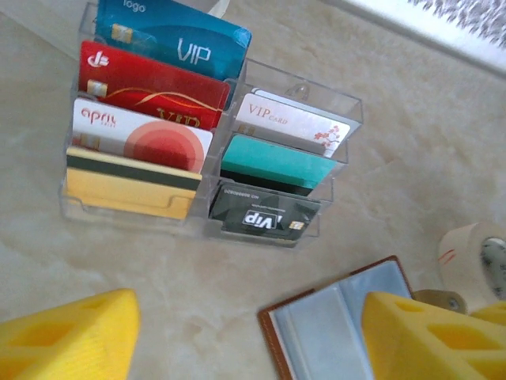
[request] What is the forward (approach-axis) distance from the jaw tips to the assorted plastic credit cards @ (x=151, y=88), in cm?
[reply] 13.2 centimetres
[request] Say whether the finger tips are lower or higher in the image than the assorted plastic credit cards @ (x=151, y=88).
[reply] lower
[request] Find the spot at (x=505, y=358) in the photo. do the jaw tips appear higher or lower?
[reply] higher
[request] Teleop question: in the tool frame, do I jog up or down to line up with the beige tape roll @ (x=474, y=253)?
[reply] down
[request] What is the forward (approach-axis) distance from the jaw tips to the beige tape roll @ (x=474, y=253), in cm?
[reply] 20.1 centimetres
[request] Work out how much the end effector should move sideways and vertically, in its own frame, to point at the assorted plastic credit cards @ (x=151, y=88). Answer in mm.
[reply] left 62 millimetres, up 46 millimetres
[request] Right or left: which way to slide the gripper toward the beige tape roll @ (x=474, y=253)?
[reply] right
